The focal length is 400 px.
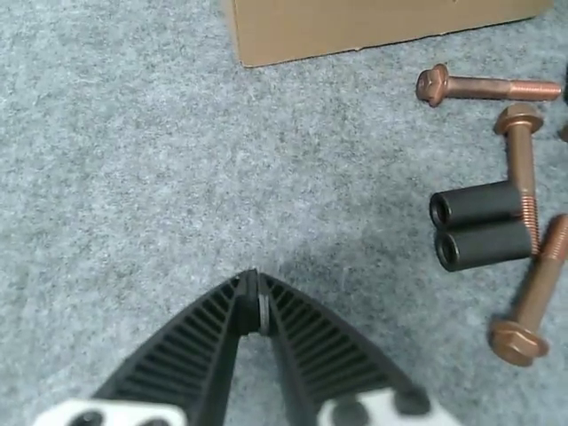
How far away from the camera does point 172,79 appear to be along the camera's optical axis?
21.8cm

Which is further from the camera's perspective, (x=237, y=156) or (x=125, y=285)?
(x=237, y=156)

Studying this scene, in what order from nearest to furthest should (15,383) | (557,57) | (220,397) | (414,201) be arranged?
(220,397) → (15,383) → (414,201) → (557,57)

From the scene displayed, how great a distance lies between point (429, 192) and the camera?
19.3 centimetres

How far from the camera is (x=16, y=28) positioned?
0.23 m

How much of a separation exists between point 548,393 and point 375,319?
0.236 ft

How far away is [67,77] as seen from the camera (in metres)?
0.22

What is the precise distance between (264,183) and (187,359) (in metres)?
0.11

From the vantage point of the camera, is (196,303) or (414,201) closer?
(196,303)

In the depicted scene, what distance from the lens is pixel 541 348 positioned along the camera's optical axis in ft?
0.50

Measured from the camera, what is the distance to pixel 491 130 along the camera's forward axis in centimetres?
20.8

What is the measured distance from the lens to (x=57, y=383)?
0.511 ft

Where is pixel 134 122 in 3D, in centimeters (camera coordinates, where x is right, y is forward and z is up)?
(-7.6, 20.6, 4.6)

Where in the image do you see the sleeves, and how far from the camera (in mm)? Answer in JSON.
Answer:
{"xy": [484, 244], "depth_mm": 166}

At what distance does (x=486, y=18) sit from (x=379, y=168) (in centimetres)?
11.8

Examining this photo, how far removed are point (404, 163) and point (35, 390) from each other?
7.34 inches

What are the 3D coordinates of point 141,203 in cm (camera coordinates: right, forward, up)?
(-6.6, 18.7, 0.4)

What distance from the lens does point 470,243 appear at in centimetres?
16.5
